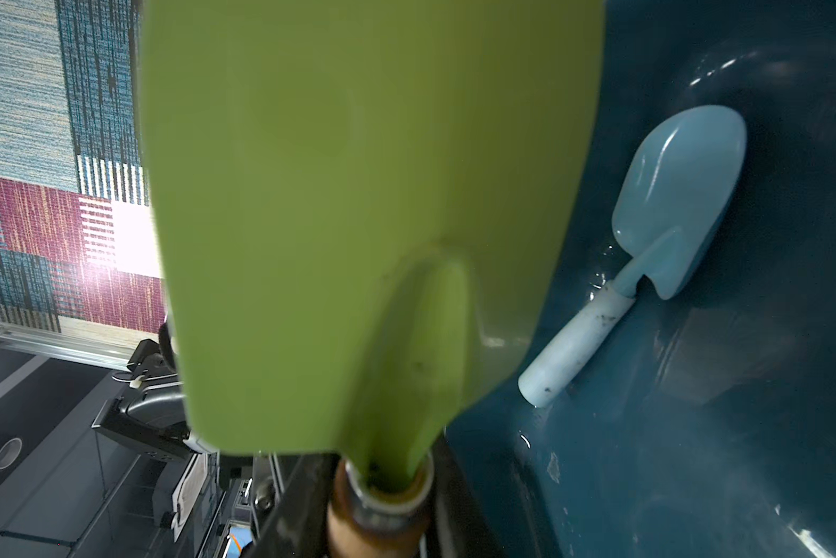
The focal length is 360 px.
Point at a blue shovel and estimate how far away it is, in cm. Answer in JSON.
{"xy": [687, 161], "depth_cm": 17.6}
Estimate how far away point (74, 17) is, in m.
0.575
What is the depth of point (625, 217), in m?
0.210
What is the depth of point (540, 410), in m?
0.295
